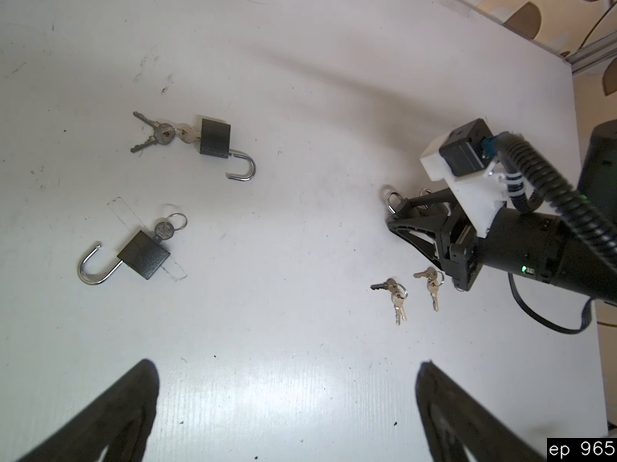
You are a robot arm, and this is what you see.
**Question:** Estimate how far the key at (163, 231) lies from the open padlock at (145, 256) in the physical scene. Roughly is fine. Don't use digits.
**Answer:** Three centimetres

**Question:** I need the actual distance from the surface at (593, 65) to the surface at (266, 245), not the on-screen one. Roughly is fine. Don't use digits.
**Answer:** Eighty-four centimetres

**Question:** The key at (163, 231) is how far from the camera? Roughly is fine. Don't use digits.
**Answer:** Twenty-three centimetres

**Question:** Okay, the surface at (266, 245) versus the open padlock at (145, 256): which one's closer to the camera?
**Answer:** The open padlock at (145, 256)

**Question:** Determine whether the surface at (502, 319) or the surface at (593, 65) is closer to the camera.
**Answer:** The surface at (502, 319)

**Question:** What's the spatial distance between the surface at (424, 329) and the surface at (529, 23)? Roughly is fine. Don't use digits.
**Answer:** Sixty-two centimetres

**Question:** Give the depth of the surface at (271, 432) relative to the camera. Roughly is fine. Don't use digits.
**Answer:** Twenty-six centimetres

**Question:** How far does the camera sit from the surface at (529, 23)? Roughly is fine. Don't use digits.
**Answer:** Fifty-five centimetres

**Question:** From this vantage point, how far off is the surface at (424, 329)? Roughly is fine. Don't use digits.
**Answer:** Thirty-six centimetres

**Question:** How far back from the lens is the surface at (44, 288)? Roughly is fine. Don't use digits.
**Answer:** Nineteen centimetres

